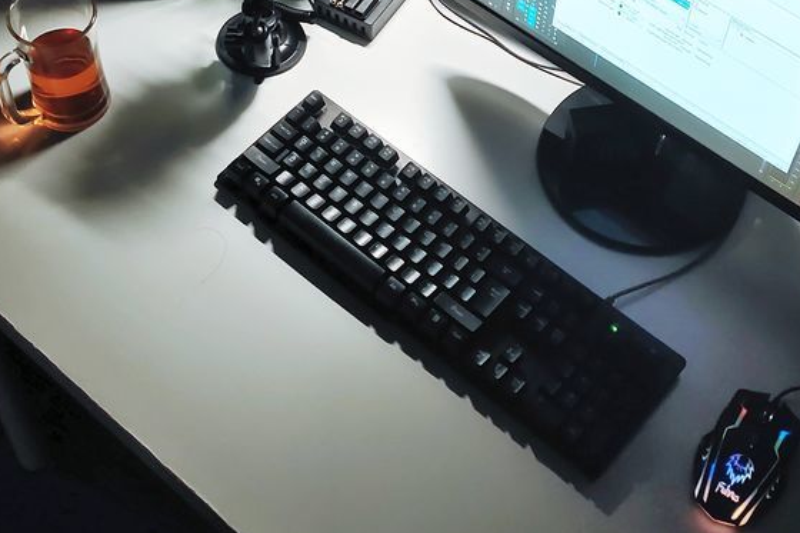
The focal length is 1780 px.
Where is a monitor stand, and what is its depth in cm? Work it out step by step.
Location: (635, 177)
Opposite edges: (540, 133), (733, 225)
Apparent size = √((733 - 540)² + (225 - 133)²) = 214 px
Physical size ≈ 20.2 cm
Depth = focal length × physical size / apparent size = 1780 × 20.2 / 214 = 168.0 cm
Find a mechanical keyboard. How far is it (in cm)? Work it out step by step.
Location: (455, 283)
Opposite edges: (262, 137), (642, 422)
Apparent size = √((642 - 262)² + (422 - 137)²) = 475 px
Physical size ≈ 42.3 cm
Depth = focal length × physical size / apparent size = 1780 × 42.3 / 475 = 158.5 cm
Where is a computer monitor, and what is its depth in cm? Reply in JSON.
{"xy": [695, 35], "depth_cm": 152.7}
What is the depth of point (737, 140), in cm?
157.1
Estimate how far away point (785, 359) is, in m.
1.605
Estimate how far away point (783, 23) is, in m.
1.454
